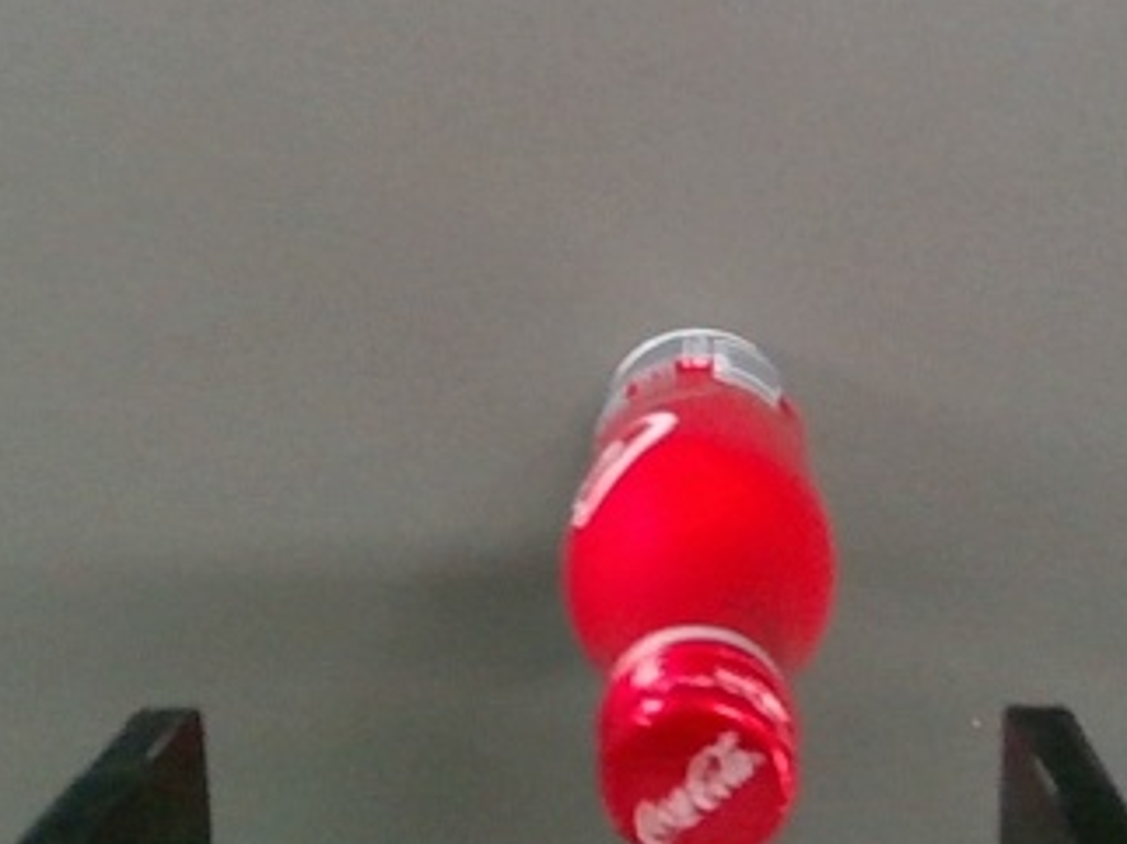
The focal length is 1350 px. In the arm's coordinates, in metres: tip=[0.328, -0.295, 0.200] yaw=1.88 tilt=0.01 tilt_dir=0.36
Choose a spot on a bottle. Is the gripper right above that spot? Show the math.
Bottle: at (701, 565)
Going straight down, the gripper lands at: (618, 524)
Gap right in the picture ≈ 0.014 m
Gap up in the picture ≈ -0.002 m
Picture right, in the arm's axes = (cos(yaw), sin(yaw)) = (cos(1.88), sin(1.88)) = (-0.304, 0.953)
Picture up, in the arm's axes = (-sin(yaw), cos(yaw)) = (-0.953, -0.304)
Move = gap right × picture right + gap up × picture up = 0.014 × (-0.304, 0.953) + (-0.002) × (-0.953, -0.304) = (-0.002, 0.014) m
Target = tip + move = (0.328, -0.295) + (-0.002, 0.014) = (0.326, -0.281) m
Distance to move = √((-0.002)² + 0.014²) = 0.014 m
Lined up (within 0.02 m)? 0.014 < 0.02, so yes
